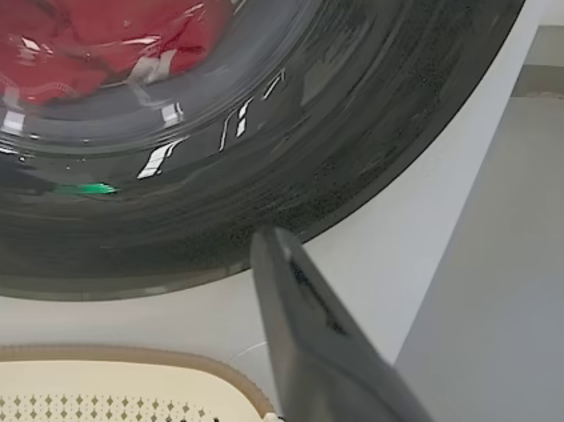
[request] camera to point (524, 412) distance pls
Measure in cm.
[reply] around 71.4 centimeters
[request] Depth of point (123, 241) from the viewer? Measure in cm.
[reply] around 39.3 centimeters
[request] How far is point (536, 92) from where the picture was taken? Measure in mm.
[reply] around 1358 millimeters
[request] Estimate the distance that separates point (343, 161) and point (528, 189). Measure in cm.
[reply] around 74.5 centimeters
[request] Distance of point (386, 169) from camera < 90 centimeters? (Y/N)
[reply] Y
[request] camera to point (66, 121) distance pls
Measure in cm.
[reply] around 40.4 centimeters
